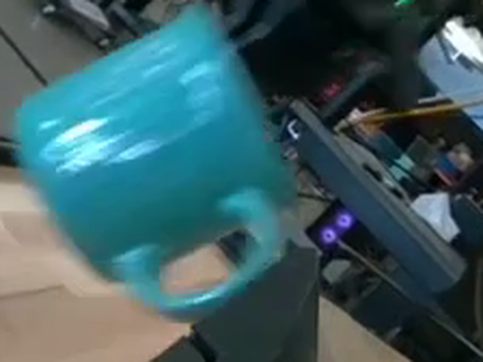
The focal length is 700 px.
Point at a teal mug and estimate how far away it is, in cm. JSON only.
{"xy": [156, 171], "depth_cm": 26.8}
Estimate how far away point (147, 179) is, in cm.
26.8
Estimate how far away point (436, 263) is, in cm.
113.2
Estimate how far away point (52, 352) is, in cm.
43.2
